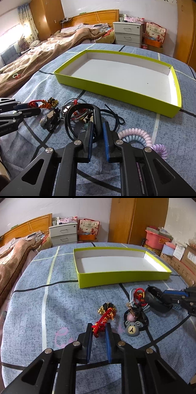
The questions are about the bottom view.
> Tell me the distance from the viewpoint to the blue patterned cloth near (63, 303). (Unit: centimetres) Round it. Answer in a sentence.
It's roughly 15 cm from the lens.
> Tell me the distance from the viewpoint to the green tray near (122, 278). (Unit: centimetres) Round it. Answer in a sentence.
It's roughly 19 cm from the lens.
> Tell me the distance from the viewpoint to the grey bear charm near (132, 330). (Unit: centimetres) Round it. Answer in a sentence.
It's roughly 12 cm from the lens.
